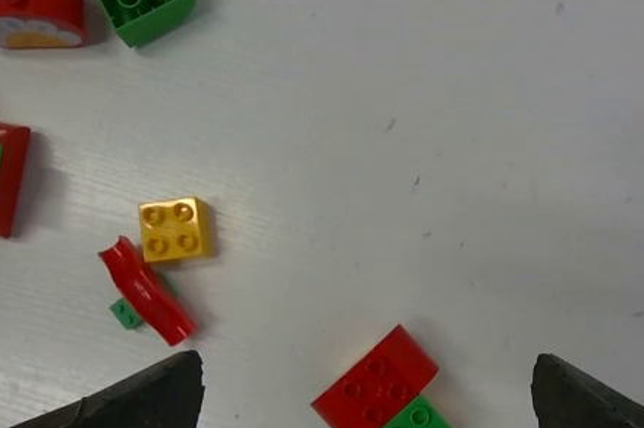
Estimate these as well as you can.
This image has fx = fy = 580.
Q: Would it be wrong to say the gripper is to the left of the red curved lego at x=150, y=298 in the wrist camera image?
A: yes
Q: With columns numbered from the left edge, is the column shift that would bring the red curved lego at x=150, y=298 to the centre negative or positive?
A: positive
